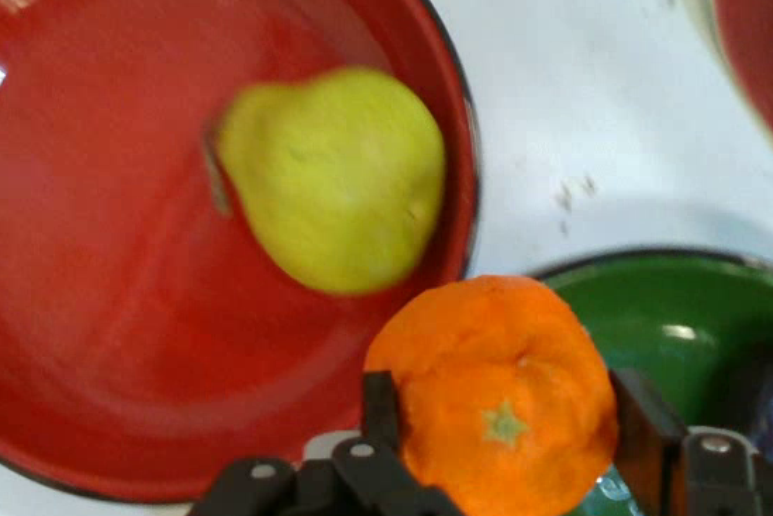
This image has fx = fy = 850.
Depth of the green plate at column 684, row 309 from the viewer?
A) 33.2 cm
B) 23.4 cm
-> A
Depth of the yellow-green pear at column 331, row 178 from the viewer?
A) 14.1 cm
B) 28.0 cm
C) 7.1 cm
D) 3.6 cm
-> B
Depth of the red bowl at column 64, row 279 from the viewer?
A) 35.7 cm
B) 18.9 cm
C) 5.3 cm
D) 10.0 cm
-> A
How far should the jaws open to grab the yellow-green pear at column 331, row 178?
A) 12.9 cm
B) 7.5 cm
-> B
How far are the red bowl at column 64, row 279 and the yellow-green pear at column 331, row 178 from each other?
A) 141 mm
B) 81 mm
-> A
